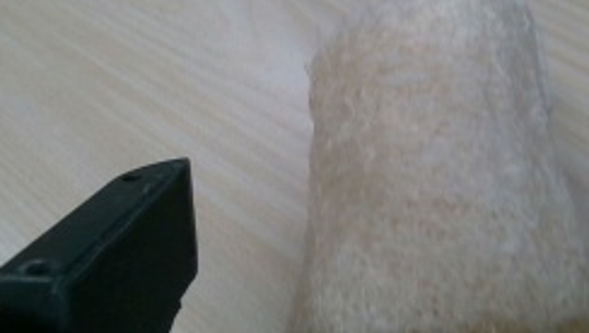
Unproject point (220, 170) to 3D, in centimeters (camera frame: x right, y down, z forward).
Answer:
(-2.2, 0.1, 16.6)

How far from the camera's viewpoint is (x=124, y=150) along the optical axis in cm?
17.4

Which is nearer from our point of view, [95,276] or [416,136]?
[95,276]

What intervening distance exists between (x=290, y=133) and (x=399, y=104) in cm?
7.2

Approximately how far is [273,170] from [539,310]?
9.7 centimetres

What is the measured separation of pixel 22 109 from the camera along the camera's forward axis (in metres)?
0.187

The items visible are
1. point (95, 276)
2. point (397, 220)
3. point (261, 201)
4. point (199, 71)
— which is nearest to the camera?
point (95, 276)

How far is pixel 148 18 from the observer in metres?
0.198

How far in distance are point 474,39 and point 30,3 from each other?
17.6 cm

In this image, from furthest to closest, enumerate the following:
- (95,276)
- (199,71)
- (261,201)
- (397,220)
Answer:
(199,71), (261,201), (397,220), (95,276)

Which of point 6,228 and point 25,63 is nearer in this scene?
point 6,228

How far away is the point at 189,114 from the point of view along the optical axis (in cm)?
17.7

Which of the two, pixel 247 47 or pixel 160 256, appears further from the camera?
pixel 247 47

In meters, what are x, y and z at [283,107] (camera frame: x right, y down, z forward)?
(-0.003, -0.019, 0.173)

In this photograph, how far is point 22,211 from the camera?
170 mm

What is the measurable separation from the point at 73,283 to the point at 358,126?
0.193 feet

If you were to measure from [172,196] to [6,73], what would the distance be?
0.140 meters

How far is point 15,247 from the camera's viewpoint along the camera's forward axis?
165 millimetres

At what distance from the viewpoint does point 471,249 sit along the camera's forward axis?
0.084 meters

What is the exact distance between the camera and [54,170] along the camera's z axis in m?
0.175

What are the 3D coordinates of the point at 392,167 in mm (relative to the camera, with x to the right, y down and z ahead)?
(18, 0, 95)

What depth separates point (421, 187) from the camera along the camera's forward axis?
0.090 metres

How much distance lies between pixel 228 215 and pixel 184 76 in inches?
2.15
